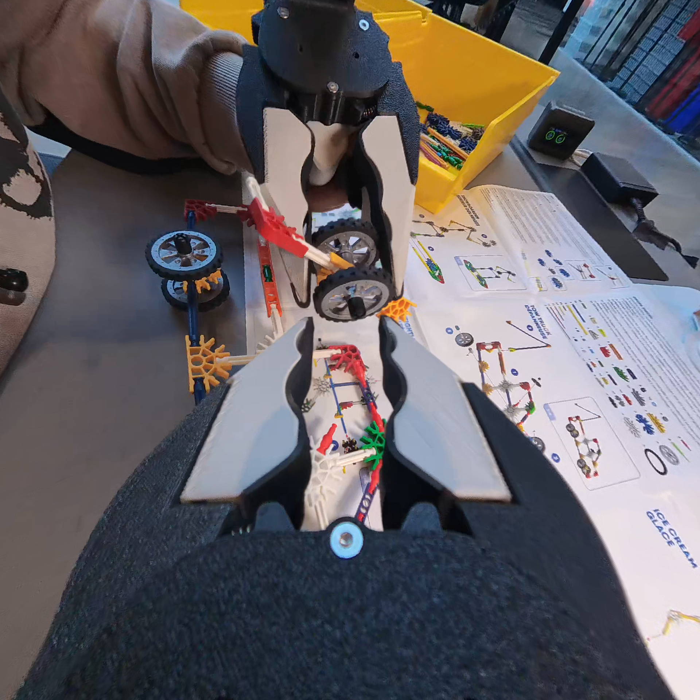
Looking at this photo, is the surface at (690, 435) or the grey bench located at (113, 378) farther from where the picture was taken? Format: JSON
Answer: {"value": "surface at (690, 435)"}
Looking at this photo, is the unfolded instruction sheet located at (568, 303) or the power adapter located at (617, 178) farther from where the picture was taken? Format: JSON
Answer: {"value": "power adapter"}
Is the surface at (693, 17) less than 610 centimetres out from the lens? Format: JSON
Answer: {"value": true}
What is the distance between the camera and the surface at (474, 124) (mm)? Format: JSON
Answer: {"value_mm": 485}
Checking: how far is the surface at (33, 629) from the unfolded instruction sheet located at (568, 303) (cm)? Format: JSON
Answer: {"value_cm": 44.9}
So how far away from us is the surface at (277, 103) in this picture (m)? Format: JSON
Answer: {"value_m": 0.153}
